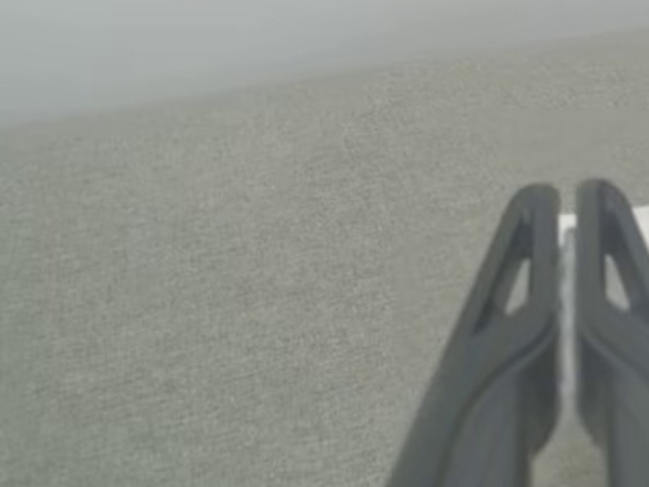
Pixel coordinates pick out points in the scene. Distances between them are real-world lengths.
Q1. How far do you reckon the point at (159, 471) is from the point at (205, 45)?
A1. 43.9 cm

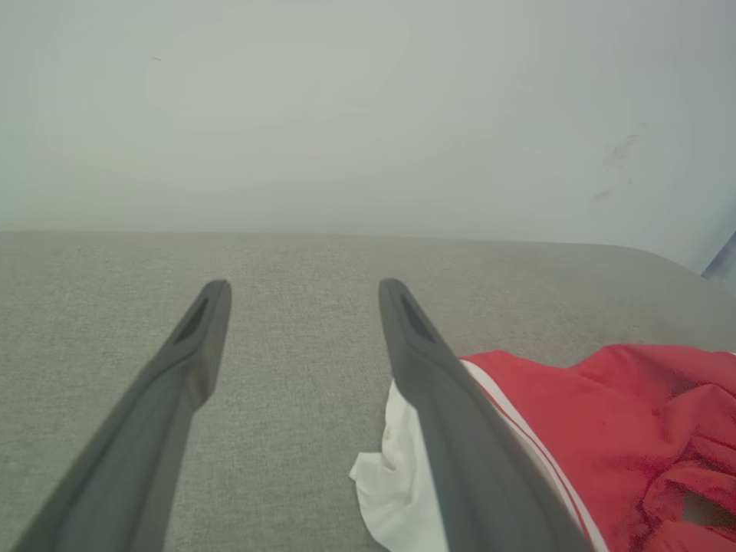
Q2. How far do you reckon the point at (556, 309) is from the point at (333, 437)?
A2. 29.0 cm

